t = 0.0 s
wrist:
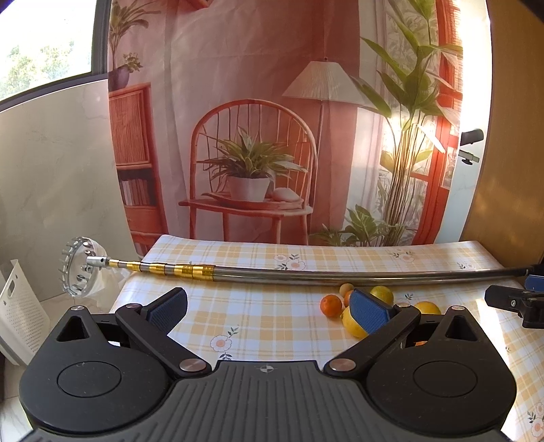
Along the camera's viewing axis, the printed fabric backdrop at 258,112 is seven hundred four millimetres out.
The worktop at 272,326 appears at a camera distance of three hundred seventy-three millimetres.
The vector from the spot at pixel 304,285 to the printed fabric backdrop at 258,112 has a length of five hundred twenty-five millimetres.
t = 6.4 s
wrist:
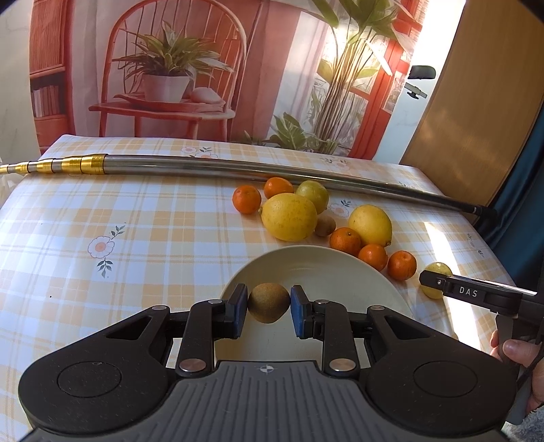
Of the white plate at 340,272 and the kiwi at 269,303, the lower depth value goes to the kiwi.
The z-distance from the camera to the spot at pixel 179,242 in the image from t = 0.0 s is five hundred ninety-two millimetres.
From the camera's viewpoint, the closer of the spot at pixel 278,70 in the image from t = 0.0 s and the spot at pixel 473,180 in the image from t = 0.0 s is the spot at pixel 278,70 in the image from t = 0.0 s.
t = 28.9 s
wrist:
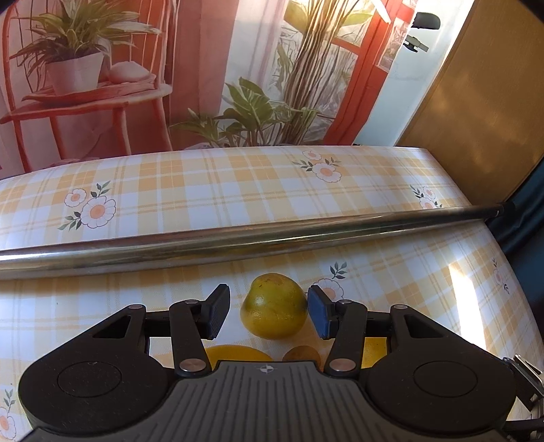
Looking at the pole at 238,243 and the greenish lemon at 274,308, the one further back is the pole.
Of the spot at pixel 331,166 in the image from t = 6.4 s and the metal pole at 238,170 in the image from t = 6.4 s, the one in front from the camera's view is the metal pole at 238,170 in the image from t = 6.4 s.
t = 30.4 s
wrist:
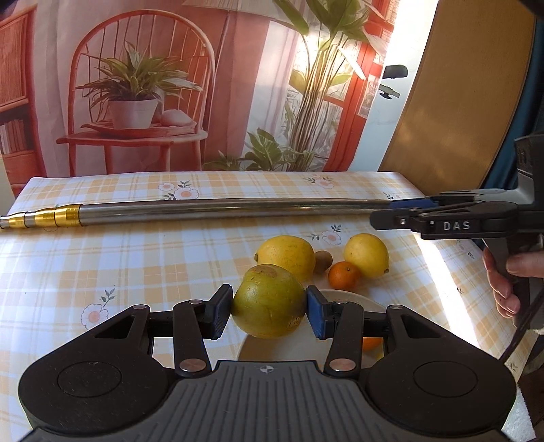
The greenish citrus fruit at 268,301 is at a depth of one hundred nineteen millimetres.
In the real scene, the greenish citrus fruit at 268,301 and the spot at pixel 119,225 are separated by two hundred sixty-six millimetres, point to point.
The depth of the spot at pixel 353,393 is fifty millimetres.
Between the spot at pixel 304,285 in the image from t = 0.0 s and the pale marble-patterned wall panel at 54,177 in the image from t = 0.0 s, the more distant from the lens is the pale marble-patterned wall panel at 54,177 in the image from t = 0.0 s.
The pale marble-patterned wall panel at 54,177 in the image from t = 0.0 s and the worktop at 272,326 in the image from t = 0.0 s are one thousand one hundred forty millimetres apart.
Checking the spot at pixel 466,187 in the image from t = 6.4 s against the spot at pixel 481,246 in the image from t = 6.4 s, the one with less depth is the spot at pixel 481,246 in the image from t = 6.4 s.
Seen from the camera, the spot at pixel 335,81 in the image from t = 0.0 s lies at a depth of six hundred twenty-nine millimetres.
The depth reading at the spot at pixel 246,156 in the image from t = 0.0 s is seven hundred seventy-seven millimetres.
